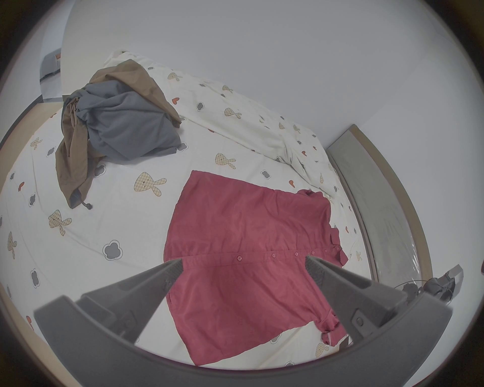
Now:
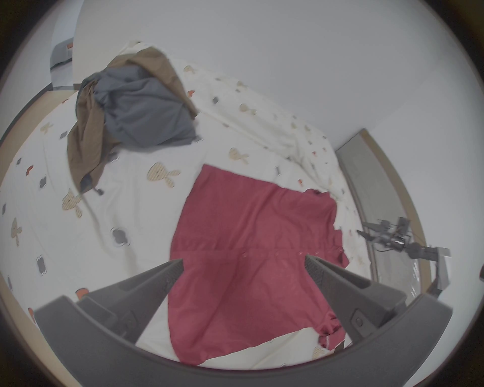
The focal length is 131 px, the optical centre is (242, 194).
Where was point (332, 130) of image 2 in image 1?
[321, 128]
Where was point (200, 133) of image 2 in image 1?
[185, 141]
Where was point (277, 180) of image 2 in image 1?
[268, 182]
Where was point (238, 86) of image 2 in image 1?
[223, 91]
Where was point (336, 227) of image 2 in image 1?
[331, 226]
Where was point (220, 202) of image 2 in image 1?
[209, 209]
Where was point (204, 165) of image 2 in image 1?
[193, 171]
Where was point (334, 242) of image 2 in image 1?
[331, 241]
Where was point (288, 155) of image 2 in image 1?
[276, 156]
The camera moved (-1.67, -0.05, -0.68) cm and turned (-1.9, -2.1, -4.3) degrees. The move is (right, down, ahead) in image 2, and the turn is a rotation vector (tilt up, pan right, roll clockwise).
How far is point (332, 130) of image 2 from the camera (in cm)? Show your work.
Same point in image 1: (321, 128)
Lens distortion: too large to triangulate
Depth by eye: about 100.4 cm
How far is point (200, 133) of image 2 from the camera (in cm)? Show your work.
Same point in image 1: (185, 141)
Lens distortion: too large to triangulate
Depth by eye: about 44.0 cm
